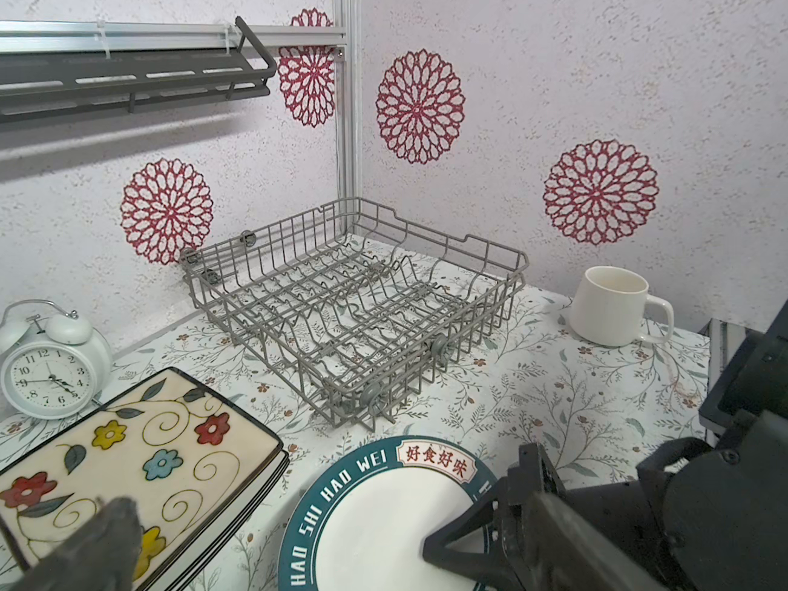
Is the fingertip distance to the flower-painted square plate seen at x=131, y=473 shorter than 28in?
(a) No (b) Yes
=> b
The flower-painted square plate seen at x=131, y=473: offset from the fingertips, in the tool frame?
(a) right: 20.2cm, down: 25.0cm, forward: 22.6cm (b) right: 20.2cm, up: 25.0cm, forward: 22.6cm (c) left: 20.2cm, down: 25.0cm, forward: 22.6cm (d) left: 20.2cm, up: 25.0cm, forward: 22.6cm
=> c
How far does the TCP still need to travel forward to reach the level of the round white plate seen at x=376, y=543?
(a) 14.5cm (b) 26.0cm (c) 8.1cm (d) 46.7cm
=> a
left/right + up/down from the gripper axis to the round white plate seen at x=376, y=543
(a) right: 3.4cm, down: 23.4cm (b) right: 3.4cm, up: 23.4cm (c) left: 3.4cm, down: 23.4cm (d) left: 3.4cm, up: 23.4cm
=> a
